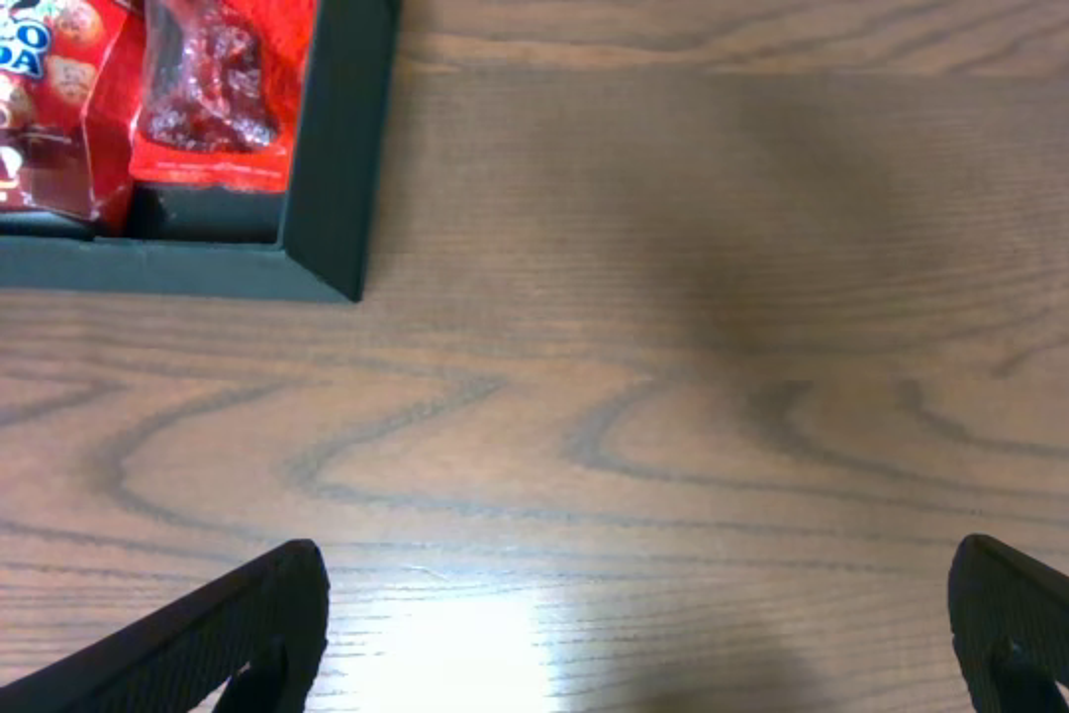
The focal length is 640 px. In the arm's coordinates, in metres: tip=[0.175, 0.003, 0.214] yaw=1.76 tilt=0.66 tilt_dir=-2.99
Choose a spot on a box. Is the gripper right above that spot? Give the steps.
Box: at (240, 258)
Spot straight below the gripper: (615, 531)
Error right in the picture ≈ -0.158 m
Error up in the picture ≈ 0.111 m
Picture right, in the arm's axes = (cos(yaw), sin(yaw)) = (cos(1.76), sin(1.76)) = (-0.188, 0.982)
Picture up, in the arm's axes = (-sin(yaw), cos(yaw)) = (-0.982, -0.188)
Move = error right · picture right + error up · picture up = -0.158 · (-0.188, 0.982) + 0.111 · (-0.982, -0.188) = (-0.079, -0.176) m
New position = tip + move = (0.175, 0.003) + (-0.079, -0.176) = (0.096, -0.173) m
Distance to move = √((-0.079)² + (-0.176)²) = 0.193 m
Lined up (within 0.02 m)? 0.193 ≥ 0.02, so no
